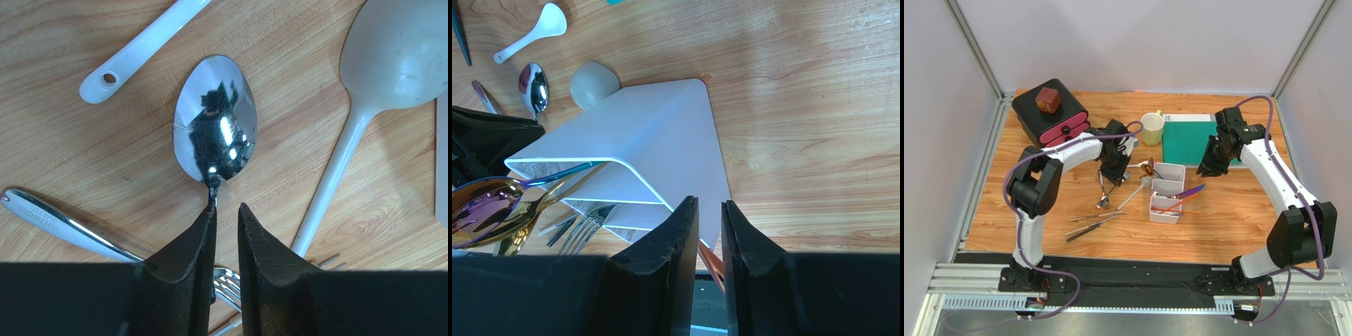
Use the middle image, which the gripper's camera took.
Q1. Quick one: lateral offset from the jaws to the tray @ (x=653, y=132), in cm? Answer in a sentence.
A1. Seen from the wrist camera, the tray @ (x=653, y=132) is offset from the fingertips by 3.4cm to the left.

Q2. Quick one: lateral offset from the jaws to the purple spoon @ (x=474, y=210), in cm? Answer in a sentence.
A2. Seen from the wrist camera, the purple spoon @ (x=474, y=210) is offset from the fingertips by 14.0cm to the left.

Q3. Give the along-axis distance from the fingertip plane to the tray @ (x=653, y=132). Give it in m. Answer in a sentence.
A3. Ignoring sideways offset, the tray @ (x=653, y=132) is ahead of the fingertips along the tool axis by 0.052m.

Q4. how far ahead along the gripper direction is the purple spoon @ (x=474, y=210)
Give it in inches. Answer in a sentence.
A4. Counting only the direction the gripper points, the purple spoon @ (x=474, y=210) is ahead of the jaw tips by 0.4in.

